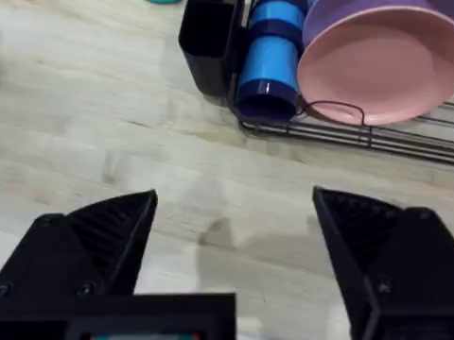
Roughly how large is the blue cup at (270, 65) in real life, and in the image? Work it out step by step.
True span ≈ 9.8 cm
Edge pixels: (265, 118), (273, 36)
Span in pixels = √((273 - 265)² + (118 - 36)²) = 82 px
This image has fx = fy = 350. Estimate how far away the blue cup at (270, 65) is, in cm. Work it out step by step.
Distance = focal length · true span / span in pixels = 350 · 9.8 / 82 = 41.8 cm
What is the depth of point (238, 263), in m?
0.436
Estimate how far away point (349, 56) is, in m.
0.388
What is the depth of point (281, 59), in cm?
40.4
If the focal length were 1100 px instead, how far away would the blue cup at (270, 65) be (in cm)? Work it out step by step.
Distance = focal length · true span / span in pixels = 1100 · 9.8 / 82 = 131.5 cm
